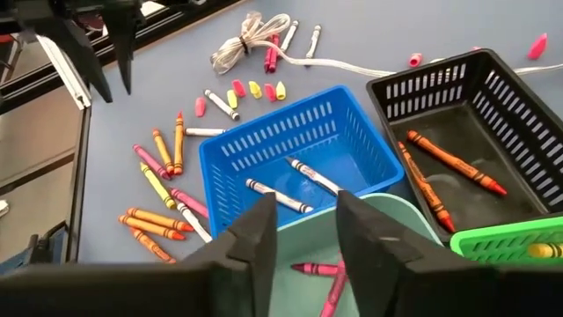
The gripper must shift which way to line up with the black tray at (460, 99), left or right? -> Right
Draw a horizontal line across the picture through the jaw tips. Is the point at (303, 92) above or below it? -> Above
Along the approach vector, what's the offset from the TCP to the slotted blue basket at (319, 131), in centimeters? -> ~19.3 cm
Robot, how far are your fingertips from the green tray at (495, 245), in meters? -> ~0.147 m
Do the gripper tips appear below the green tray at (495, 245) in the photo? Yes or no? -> No
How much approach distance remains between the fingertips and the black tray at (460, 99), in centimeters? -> ~19.1 cm
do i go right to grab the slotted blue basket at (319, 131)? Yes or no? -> Yes
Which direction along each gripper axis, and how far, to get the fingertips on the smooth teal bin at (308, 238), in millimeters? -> Right by 11 mm, down by 80 mm, forward by 90 mm
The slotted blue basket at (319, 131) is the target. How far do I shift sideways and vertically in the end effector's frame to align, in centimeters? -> Right by 3.0 cm, down by 2.4 cm
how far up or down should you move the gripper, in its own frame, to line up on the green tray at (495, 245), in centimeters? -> Down by 5.8 cm
